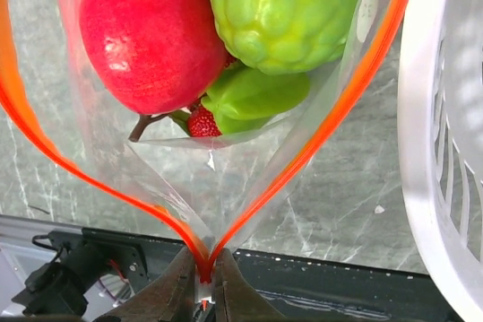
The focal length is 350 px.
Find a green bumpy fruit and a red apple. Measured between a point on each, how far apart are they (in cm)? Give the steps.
Green bumpy fruit: at (276, 35), depth ≈ 15.9 cm
Red apple: at (156, 52), depth ≈ 17.0 cm
Gap in the image plane ≈ 5.7 cm
Depth gap = 17.0 - 15.9 = 1.1 cm
Total distance = √(gap in the image plane² + depth gap²) = √(5.7² + 1.1²) = 5.8 cm
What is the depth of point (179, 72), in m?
0.18
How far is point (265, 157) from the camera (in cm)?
35.3
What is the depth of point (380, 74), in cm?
27.6
